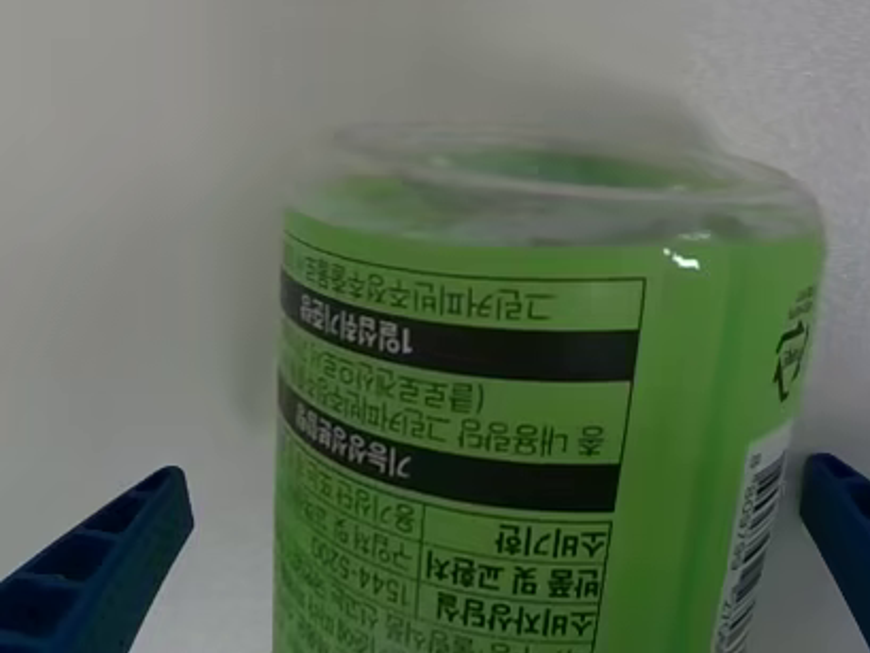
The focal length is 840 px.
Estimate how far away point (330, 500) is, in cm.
8.6
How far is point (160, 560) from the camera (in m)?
0.126
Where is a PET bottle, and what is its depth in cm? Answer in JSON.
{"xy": [541, 562], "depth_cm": 7.8}
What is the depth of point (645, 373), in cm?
7.4
